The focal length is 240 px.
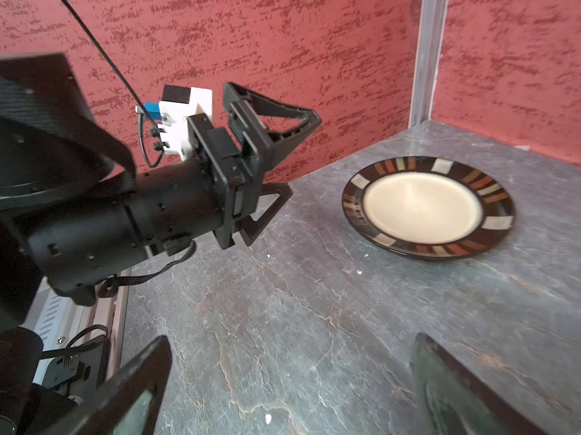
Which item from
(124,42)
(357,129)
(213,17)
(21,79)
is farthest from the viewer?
(357,129)

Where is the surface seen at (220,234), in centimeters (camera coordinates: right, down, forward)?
(-6.1, 1.4, 21.2)

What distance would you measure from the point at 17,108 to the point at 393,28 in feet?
2.005

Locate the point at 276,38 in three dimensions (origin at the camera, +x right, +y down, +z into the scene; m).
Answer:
(-0.024, -0.293, 0.420)

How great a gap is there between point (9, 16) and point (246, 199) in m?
0.397

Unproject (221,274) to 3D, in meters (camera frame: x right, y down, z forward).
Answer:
(-0.104, 0.080, 0.369)

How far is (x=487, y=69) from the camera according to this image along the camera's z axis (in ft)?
1.550

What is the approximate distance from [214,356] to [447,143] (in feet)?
1.795

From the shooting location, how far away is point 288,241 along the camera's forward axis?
0.392 meters

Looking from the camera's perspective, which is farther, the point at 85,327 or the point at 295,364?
the point at 85,327

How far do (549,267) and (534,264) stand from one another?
0.013 meters

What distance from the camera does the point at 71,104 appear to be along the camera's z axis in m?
0.119

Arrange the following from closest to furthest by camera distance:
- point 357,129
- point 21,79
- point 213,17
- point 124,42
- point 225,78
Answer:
point 21,79, point 124,42, point 213,17, point 225,78, point 357,129

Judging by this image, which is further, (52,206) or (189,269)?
(189,269)

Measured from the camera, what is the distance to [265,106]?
184mm

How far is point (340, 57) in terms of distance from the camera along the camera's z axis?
1.590 ft

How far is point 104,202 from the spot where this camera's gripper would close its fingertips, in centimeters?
13.6

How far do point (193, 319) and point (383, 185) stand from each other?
35.1 cm

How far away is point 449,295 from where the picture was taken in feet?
0.931

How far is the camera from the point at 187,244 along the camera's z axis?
0.578 ft

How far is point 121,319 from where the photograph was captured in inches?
13.62

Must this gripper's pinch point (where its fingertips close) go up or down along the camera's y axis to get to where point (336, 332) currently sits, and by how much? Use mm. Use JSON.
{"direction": "down", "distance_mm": 73}

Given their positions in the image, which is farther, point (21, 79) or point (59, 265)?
point (59, 265)

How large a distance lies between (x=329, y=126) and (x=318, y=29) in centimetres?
17.5

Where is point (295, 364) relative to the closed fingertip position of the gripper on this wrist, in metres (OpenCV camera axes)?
(0.007, 0.098, 0.167)

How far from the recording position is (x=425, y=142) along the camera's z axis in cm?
52.5

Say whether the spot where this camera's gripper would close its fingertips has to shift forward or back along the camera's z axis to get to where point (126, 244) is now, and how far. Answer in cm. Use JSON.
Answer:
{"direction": "forward", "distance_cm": 5.5}
